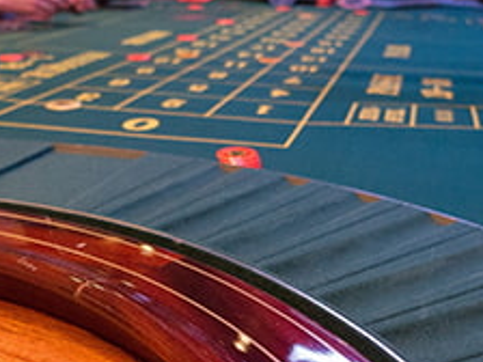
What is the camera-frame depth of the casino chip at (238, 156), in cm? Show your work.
Edges: (214, 155), (261, 158)
Actual size across the view ≈ 4.4 cm
Apparent size = √((261 − 214)² + (158 − 155)²) = 47 px
Focal length ≈ 700 px
Distance from the camera = focal length × actual size ÷ apparent size = 700 × 4.4 ÷ 47 = 65.5 cm
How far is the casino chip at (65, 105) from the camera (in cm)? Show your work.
Edges: (43, 105), (82, 105)
Actual size across the view ≈ 4.9 cm
Apparent size = 82 − 43 = 39 px
Distance from the camera = focal length × actual size ÷ apparent size = 700 × 4.9 ÷ 39 = 87.9 cm
